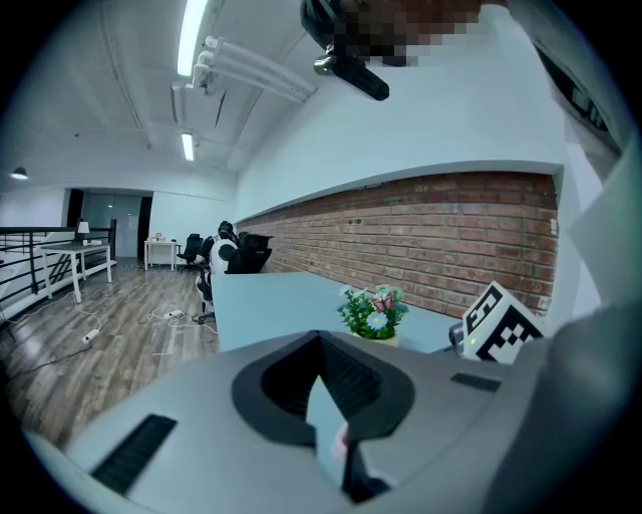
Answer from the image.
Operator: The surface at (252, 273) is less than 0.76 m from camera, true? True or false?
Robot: false
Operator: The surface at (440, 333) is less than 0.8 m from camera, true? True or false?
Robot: true
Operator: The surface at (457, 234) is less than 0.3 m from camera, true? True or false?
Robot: false
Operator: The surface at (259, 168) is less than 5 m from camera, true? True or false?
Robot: true
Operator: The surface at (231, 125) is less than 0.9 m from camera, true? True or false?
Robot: false
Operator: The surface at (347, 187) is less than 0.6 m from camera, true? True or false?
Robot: false
